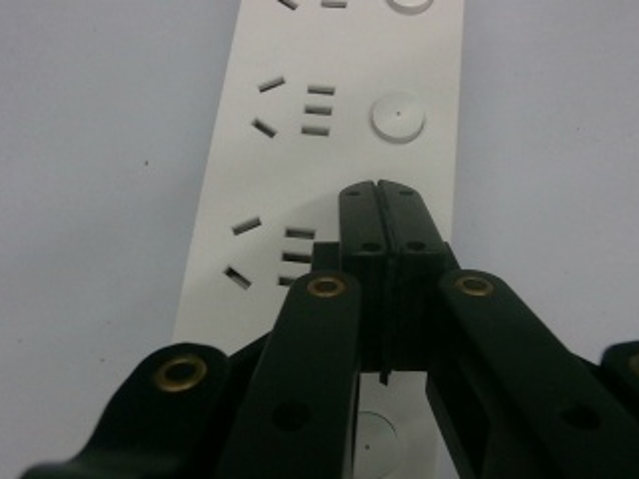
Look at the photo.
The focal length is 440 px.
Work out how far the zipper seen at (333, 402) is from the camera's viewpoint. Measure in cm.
No zipper visible.
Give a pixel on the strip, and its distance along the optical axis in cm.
(342, 110), 12.0 cm
